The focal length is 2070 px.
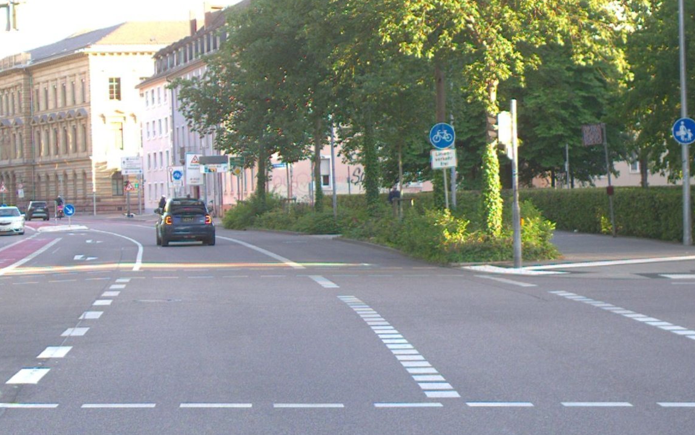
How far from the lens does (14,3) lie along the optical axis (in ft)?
136

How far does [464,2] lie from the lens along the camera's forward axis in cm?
4095

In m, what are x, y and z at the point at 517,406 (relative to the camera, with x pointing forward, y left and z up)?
(15.17, -1.24, -1.37)

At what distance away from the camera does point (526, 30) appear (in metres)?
43.7

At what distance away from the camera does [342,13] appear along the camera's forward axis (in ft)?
149

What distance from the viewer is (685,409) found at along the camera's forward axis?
49.6 ft

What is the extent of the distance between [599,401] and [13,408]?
172 inches

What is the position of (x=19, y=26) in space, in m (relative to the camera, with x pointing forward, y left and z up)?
(41.46, 6.58, 3.81)

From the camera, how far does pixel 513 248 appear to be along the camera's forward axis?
43707 millimetres

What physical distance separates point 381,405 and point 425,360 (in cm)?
398

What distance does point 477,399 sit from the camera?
622 inches

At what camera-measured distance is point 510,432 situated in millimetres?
13494

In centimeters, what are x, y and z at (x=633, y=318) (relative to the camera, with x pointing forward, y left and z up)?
(2493, -342, -119)

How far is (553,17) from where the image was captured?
43860 mm
